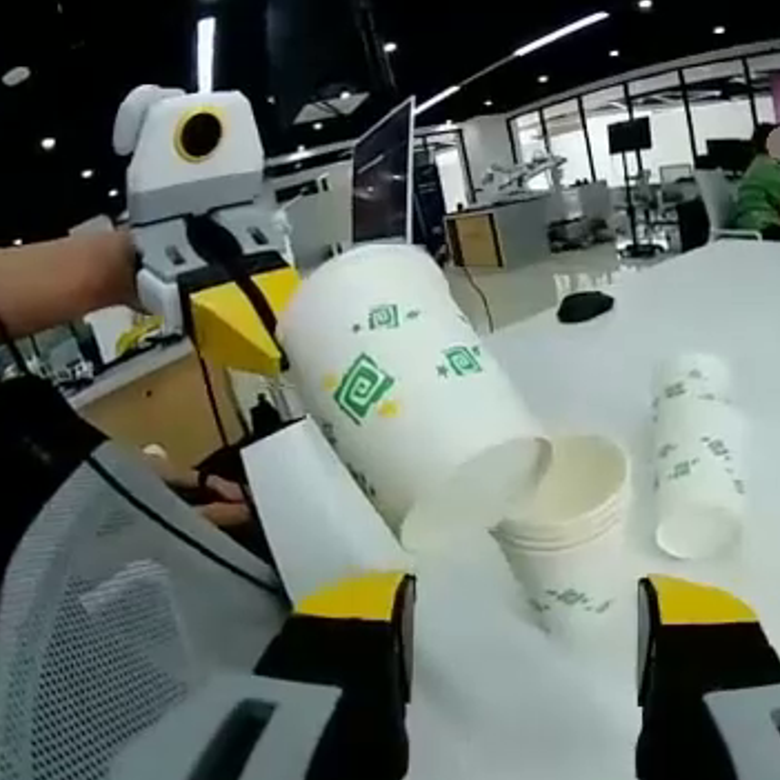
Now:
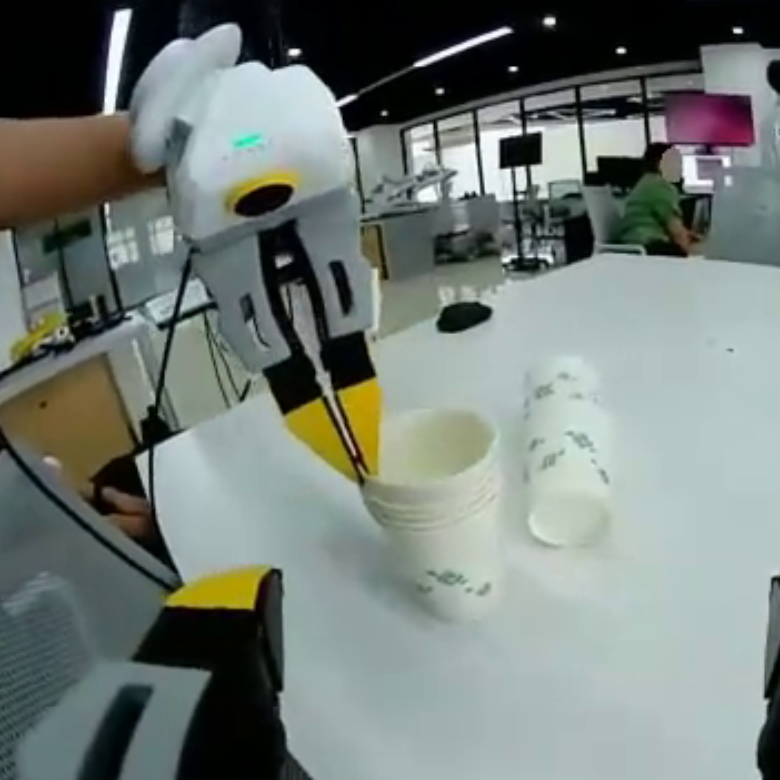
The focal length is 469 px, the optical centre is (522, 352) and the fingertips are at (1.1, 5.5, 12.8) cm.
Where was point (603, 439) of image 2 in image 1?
[738, 445]
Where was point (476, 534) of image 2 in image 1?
[599, 552]
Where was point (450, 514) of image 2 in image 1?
[571, 536]
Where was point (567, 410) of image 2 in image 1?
[699, 411]
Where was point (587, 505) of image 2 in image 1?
[720, 517]
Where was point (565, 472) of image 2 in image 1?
[698, 482]
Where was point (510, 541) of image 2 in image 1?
[635, 552]
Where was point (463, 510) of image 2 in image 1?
[592, 527]
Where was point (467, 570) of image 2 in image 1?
[588, 588]
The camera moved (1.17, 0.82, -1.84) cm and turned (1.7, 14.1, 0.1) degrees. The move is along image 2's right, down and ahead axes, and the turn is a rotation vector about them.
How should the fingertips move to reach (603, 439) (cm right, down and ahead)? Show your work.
Match in image 1: (738, 445)
Lens distortion: too large to triangulate
Estimated depth: about 32.1 cm
Right of the camera: about 5.6 cm
Down from the camera: about 6.1 cm
Offset = (right, down, depth) - fingertips = (5.6, 6.1, 32.1) - (1.1, 5.5, 12.8) = (4.5, 0.6, 19.3) cm
Would the fingertips close on that exact spot? no
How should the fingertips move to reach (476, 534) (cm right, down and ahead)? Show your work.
Match in image 1: (599, 552)
Lens distortion: too large to triangulate
Estimated depth: about 22.2 cm
Right of the camera: about -2.3 cm
Down from the camera: about 9.1 cm
Offset = (right, down, depth) - fingertips = (-2.3, 9.1, 22.2) - (1.1, 5.5, 12.8) = (-3.4, 3.6, 9.4) cm
Would the fingertips close on that exact spot? no
